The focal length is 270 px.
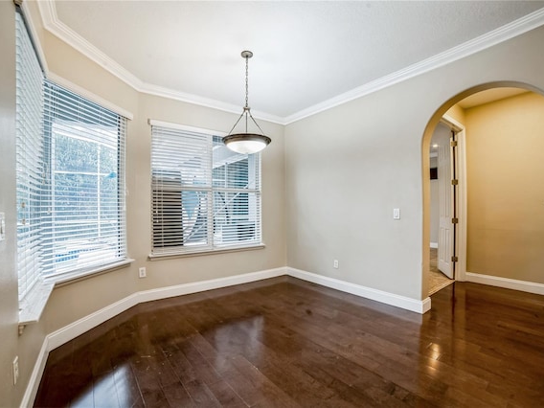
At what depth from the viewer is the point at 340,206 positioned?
3.99 m

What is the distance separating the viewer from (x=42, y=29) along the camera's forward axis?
2.23 meters

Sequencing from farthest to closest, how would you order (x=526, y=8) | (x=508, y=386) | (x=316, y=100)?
1. (x=316, y=100)
2. (x=526, y=8)
3. (x=508, y=386)

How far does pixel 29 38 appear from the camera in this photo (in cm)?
185

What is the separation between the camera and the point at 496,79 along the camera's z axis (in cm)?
256

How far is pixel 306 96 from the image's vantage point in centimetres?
391

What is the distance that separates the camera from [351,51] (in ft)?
9.10

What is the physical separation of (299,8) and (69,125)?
233cm

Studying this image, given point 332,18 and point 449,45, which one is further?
point 449,45

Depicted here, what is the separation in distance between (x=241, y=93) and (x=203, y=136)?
33.4 inches

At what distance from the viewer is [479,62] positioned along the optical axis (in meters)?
2.67

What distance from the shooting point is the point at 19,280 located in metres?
1.68

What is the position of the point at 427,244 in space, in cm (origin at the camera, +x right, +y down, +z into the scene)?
(187, 49, 321)

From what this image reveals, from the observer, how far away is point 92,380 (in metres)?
1.92

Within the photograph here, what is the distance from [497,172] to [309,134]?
2950 mm

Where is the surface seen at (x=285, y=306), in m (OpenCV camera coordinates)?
(0.18, 1.29, 3.38)

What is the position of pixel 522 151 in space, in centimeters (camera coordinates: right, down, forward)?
(365, -76, 389)

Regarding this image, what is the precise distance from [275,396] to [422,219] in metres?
2.43

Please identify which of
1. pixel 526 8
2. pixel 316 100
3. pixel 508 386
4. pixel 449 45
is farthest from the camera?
pixel 316 100

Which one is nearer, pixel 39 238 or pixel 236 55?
pixel 39 238

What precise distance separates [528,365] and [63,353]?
3.78m

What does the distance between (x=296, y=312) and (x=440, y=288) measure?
2.39m

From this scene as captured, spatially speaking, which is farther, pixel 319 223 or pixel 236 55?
pixel 319 223
